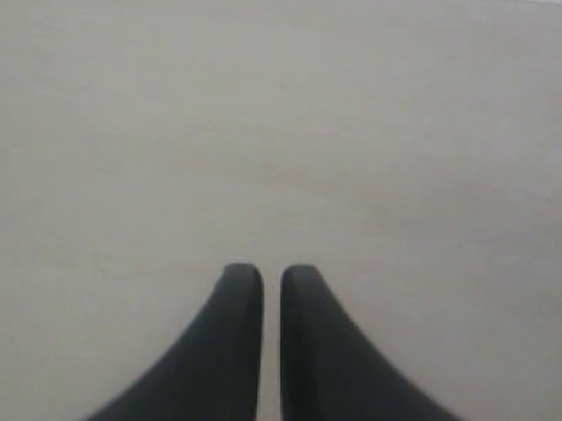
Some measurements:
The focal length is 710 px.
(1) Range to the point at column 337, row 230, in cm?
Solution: The point at column 337, row 230 lies at roughly 39.8 cm from the camera.
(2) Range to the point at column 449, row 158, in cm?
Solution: The point at column 449, row 158 lies at roughly 45.4 cm from the camera.
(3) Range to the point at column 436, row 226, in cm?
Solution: The point at column 436, row 226 lies at roughly 40.5 cm from the camera.
